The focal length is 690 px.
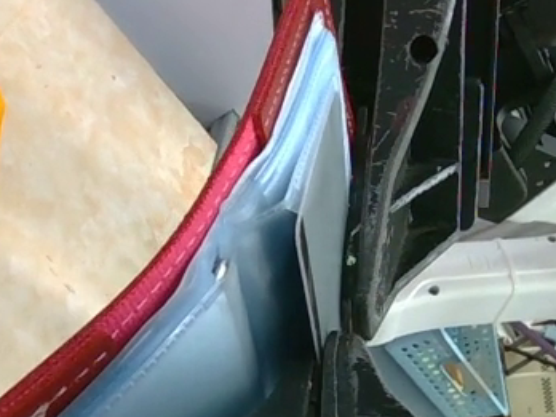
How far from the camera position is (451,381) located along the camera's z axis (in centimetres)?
85.8

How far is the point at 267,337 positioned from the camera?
0.121m

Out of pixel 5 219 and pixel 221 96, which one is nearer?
pixel 5 219

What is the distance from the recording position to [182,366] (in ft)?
0.337

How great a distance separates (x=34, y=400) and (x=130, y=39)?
2.246 feet

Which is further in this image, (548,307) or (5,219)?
(548,307)

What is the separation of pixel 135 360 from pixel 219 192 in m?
0.031

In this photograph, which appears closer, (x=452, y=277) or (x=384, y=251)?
(x=384, y=251)

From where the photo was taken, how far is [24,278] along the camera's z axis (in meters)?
0.438

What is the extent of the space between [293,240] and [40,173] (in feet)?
1.318

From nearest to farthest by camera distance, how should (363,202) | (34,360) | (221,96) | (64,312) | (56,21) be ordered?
1. (363,202)
2. (34,360)
3. (64,312)
4. (56,21)
5. (221,96)

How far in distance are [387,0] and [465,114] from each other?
4.8 cm

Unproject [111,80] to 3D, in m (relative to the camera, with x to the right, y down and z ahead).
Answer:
(-0.141, -0.108, 0.611)

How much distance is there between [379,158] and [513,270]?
0.336m

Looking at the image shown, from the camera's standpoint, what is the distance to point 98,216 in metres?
0.521

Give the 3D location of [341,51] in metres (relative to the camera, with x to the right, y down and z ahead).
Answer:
(0.018, -0.043, 0.196)

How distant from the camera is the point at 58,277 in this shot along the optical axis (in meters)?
0.462

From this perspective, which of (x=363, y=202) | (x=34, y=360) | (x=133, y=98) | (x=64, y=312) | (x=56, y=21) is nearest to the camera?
(x=363, y=202)

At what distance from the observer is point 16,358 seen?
407mm

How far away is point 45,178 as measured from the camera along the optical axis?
0.493 metres

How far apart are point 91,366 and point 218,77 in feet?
2.245

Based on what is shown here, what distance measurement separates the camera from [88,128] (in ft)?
1.824

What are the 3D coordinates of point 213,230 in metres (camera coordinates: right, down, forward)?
(-0.010, 0.004, 0.111)
